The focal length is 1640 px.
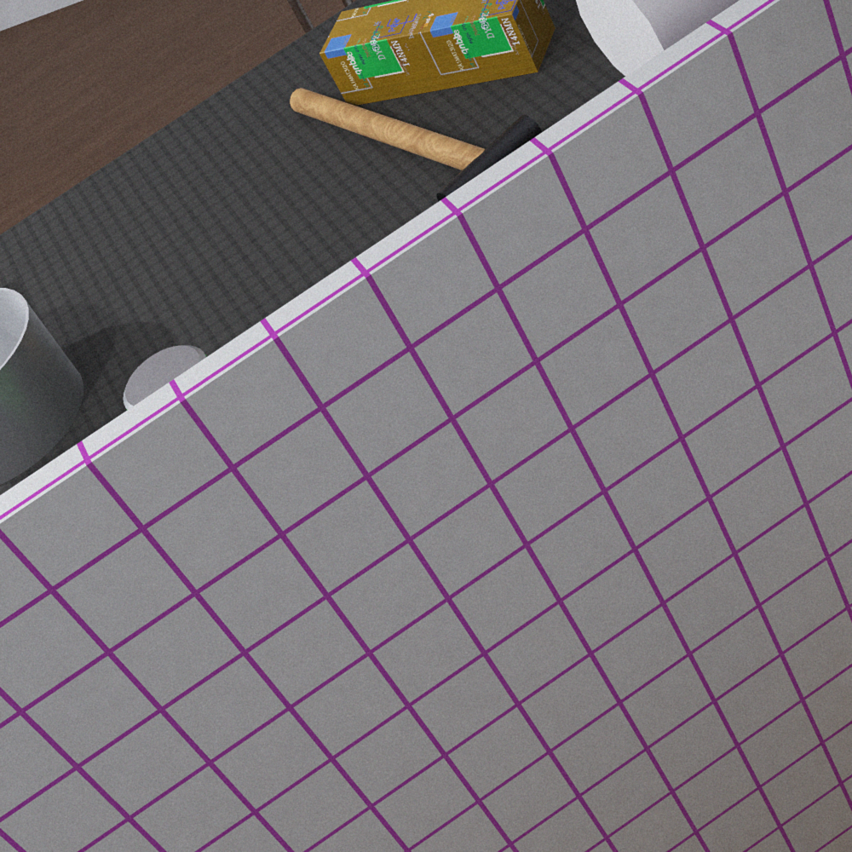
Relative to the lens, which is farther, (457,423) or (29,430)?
(29,430)

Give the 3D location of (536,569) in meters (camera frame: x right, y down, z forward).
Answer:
(0.063, 0.082, 0.939)

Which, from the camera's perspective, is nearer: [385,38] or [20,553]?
[20,553]

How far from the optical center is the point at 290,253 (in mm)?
1522

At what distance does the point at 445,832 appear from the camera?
1.024m

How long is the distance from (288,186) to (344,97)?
119 mm

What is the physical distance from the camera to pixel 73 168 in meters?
3.743

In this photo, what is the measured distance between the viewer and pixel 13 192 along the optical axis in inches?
149.12

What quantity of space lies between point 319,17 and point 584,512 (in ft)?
9.851

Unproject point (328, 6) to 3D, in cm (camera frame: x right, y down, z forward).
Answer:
(-22.4, -96.4, 376.7)

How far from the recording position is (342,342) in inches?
31.72

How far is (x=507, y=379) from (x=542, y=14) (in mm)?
807

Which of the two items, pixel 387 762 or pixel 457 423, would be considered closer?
pixel 457 423

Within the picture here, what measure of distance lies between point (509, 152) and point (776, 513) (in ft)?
1.840

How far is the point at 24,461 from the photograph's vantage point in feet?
4.774

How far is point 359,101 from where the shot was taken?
5.419 feet

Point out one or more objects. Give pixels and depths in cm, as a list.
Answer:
- box [434, 46]: 157.0 cm

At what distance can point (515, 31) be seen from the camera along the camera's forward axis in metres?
1.530
